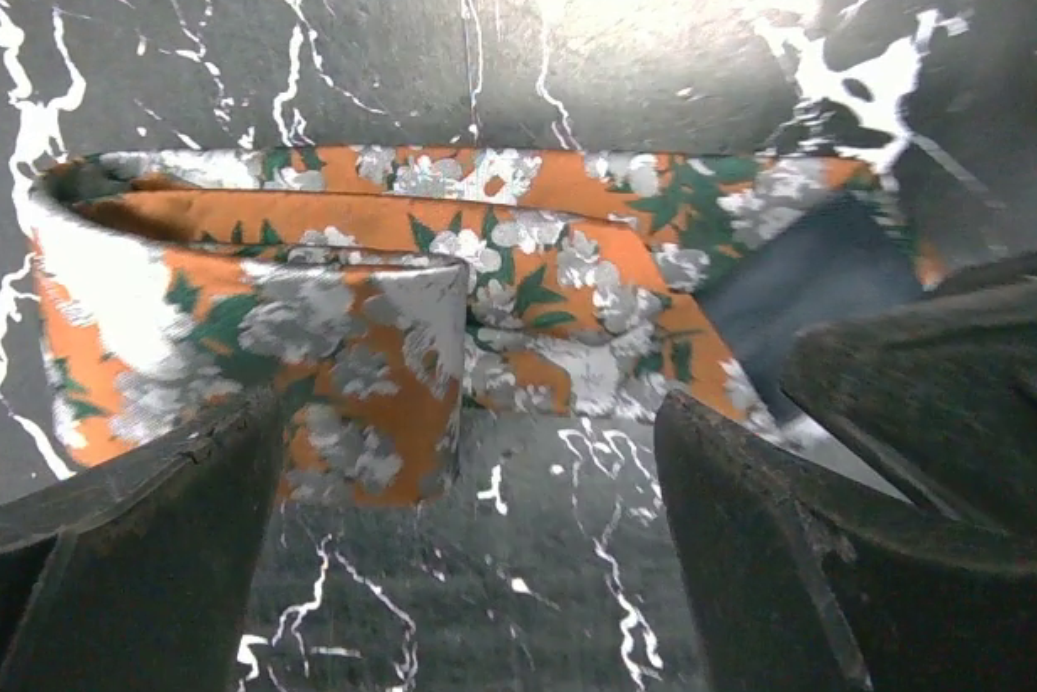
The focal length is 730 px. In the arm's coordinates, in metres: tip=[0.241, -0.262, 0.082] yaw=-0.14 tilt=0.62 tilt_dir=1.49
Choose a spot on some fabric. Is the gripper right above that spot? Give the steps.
Fabric: at (418, 282)
Spot straight below the gripper: (470, 368)
Offset right in the picture ≈ -0.010 m
Offset up in the picture ≈ 0.023 m
Picture right, in the arm's axes = (cos(yaw), sin(yaw)) = (cos(-0.14), sin(-0.14)) = (0.990, -0.140)
Picture up, in the arm's axes = (-sin(yaw), cos(yaw)) = (0.140, 0.990)
Move = offset right · picture right + offset up · picture up = -0.010 · (0.990, -0.140) + 0.023 · (0.140, 0.990) = (-0.007, 0.024) m
New position = tip + move = (0.241, -0.262) + (-0.007, 0.024) = (0.234, -0.238) m
Length of the move = √((-0.007)² + 0.024²) = 0.025 m
Lined up (within 0.02 m)? 0.025 ≥ 0.02, so no
